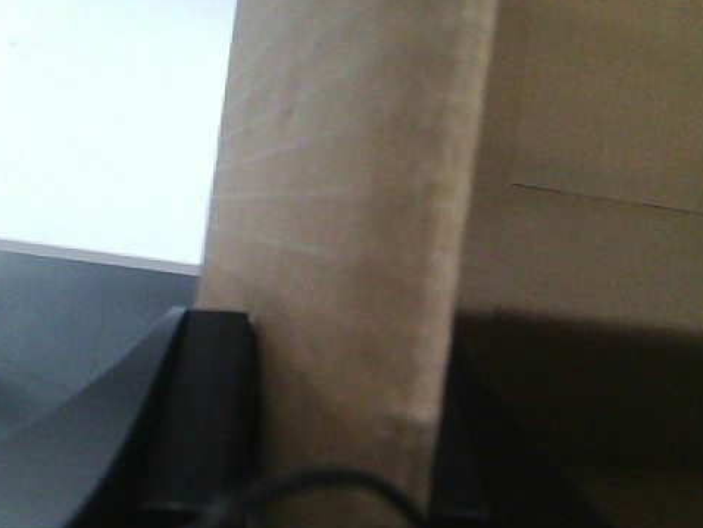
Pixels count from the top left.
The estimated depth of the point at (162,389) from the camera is 89 millimetres.
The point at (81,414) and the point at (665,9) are 378 millimetres apart.
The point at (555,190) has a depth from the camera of 363 millimetres.
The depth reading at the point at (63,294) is 1149 millimetres.
